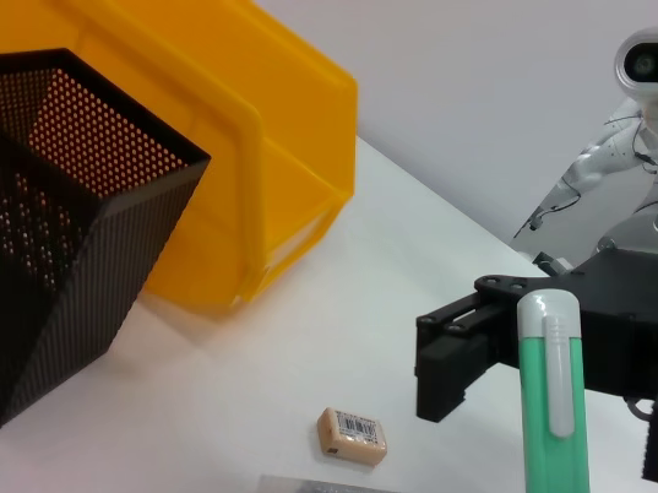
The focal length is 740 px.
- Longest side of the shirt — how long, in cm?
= not found
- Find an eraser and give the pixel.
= (352,434)
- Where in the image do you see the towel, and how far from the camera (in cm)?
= not in frame
